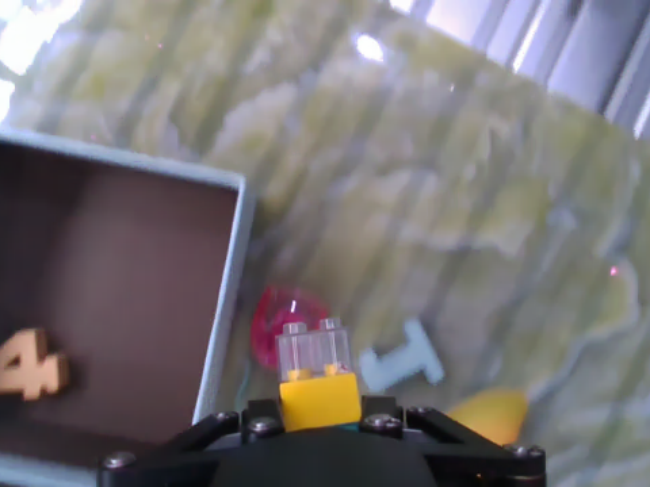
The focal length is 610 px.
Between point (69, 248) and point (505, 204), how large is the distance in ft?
0.806

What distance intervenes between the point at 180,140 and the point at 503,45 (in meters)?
0.192

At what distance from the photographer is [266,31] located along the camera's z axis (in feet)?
1.137

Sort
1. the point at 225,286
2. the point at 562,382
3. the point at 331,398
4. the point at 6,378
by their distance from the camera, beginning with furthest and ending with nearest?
the point at 562,382 > the point at 6,378 > the point at 225,286 > the point at 331,398

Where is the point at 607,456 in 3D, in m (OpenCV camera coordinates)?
(0.160, 0.121, 0.348)

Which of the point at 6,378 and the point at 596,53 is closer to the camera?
the point at 6,378

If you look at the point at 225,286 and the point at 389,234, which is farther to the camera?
the point at 389,234

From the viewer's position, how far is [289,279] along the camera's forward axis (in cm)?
34.5

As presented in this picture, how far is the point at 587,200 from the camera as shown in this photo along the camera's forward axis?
0.350 meters

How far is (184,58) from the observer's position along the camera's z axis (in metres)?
0.345

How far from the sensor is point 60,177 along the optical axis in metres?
0.341

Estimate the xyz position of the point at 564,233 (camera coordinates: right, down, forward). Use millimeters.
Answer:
(137, -6, 349)

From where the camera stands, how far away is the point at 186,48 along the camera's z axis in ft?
1.133

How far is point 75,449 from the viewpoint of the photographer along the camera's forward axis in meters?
0.333

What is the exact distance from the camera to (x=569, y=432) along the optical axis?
0.348m

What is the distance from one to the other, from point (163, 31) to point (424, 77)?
15.0 centimetres

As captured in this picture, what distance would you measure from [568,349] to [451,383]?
0.069 meters
